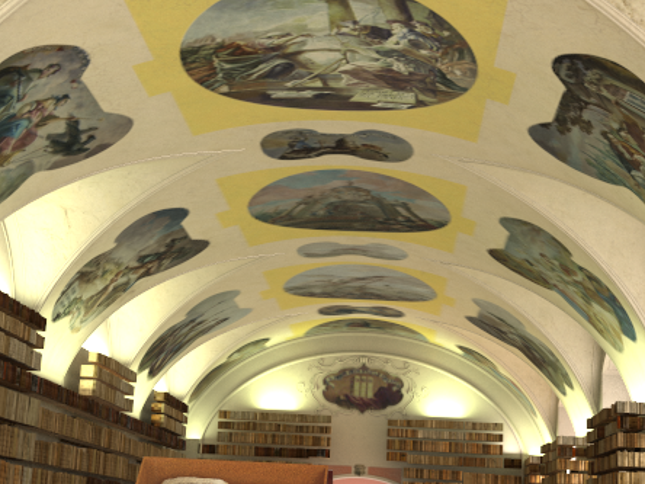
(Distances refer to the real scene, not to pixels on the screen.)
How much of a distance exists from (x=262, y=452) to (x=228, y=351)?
3.38 meters

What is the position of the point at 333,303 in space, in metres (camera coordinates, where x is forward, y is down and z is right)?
(34.68, 1.64, 0.29)

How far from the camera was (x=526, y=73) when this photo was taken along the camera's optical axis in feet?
51.5

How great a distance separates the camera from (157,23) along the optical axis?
49.7ft

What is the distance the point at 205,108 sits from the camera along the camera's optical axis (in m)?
18.2

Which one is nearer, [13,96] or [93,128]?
[13,96]

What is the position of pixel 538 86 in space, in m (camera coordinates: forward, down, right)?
(15.95, -1.92, 2.66)

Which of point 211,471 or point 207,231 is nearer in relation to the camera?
point 211,471

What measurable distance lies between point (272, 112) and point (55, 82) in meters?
3.99

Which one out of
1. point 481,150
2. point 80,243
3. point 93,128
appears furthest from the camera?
point 80,243

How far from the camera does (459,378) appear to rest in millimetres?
39096

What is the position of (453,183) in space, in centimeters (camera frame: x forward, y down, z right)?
(2152, -97, 219)

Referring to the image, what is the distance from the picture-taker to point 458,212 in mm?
23288

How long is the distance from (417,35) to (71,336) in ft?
38.6

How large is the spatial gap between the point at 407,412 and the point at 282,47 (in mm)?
24132

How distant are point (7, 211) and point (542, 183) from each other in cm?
820

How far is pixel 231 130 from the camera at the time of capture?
19.4 metres

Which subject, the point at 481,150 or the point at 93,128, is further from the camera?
the point at 481,150

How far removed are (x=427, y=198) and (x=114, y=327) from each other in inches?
391

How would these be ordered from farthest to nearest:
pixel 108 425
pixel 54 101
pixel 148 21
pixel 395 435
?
pixel 395 435 > pixel 108 425 > pixel 54 101 > pixel 148 21

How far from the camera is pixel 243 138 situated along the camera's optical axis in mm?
19882

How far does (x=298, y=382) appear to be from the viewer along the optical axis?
129ft

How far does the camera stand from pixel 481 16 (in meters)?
14.5
